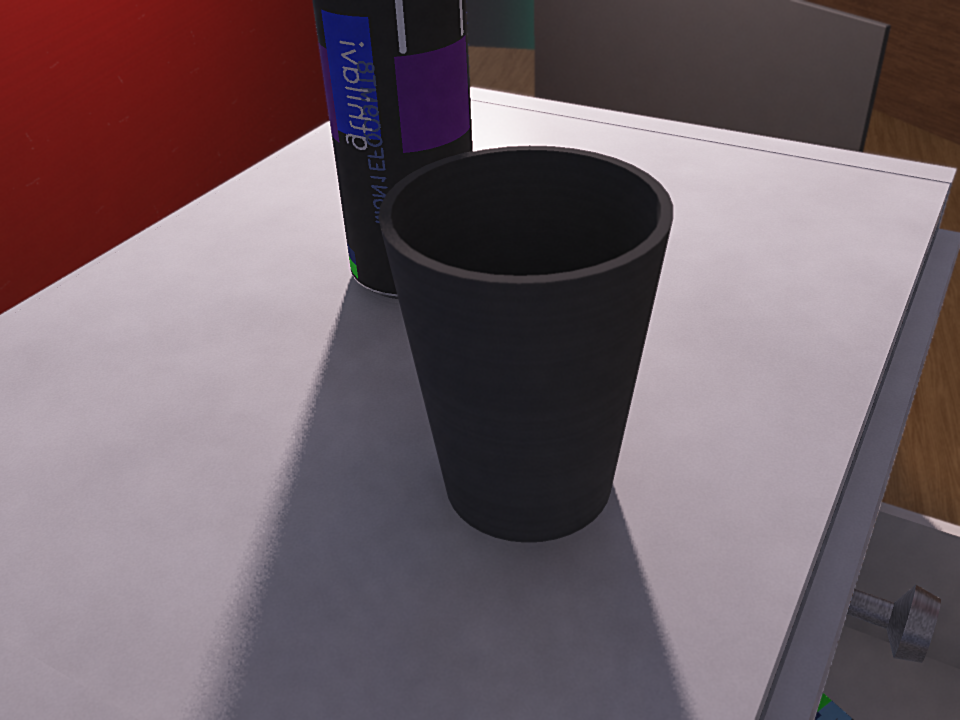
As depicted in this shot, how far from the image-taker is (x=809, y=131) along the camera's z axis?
103.8 cm

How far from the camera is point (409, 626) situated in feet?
0.80

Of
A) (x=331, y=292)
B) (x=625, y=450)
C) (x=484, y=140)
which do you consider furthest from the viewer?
(x=484, y=140)

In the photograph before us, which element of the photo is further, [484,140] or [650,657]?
[484,140]

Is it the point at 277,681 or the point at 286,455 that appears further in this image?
the point at 286,455

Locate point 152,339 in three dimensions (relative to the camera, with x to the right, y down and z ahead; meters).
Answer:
(-0.125, -0.008, 0.355)

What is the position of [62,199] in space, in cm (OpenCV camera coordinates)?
(-49.1, -18.9, 109.3)

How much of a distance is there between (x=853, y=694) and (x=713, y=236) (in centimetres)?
31.8

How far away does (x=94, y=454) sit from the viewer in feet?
0.99

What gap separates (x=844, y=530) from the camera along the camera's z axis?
0.29m

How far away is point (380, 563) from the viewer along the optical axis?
0.856 feet

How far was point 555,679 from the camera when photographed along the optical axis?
0.23 m

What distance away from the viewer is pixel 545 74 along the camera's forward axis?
1428mm

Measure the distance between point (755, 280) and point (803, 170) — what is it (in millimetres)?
108

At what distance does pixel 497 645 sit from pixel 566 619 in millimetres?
20

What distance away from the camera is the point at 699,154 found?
1.537 ft

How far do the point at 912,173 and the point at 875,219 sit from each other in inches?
2.10

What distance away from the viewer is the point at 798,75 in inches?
40.31

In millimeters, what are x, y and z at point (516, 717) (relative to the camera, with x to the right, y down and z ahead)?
(9, 85, 221)

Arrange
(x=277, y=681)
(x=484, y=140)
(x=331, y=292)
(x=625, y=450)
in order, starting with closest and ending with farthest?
(x=277, y=681) < (x=625, y=450) < (x=331, y=292) < (x=484, y=140)

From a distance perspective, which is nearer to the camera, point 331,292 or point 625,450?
point 625,450

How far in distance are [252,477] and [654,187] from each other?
0.15 meters

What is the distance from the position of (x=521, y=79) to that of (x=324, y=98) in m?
3.29
